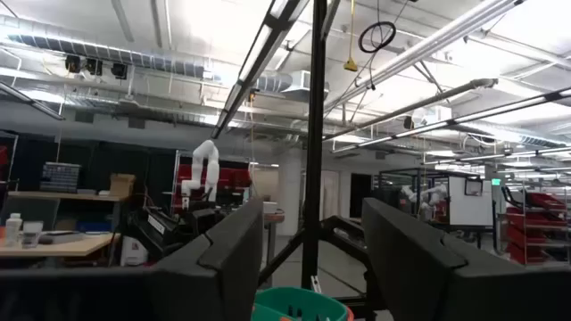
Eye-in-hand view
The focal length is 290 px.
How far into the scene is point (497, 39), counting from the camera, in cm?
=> 261.9 cm
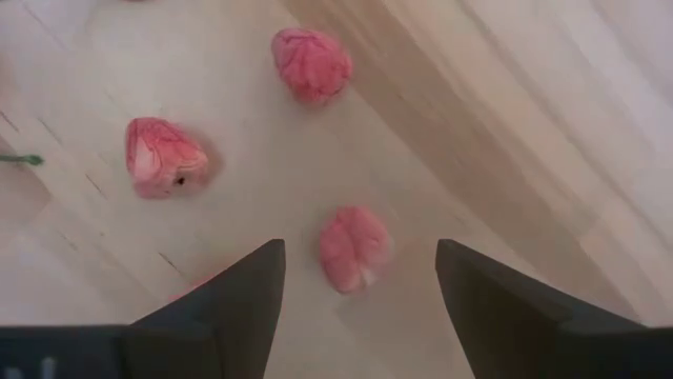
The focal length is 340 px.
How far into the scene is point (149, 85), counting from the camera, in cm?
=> 12.5 cm
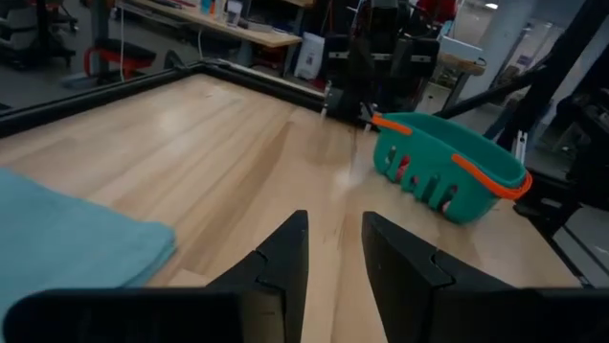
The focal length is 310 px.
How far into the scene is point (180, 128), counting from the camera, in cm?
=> 47.5 cm
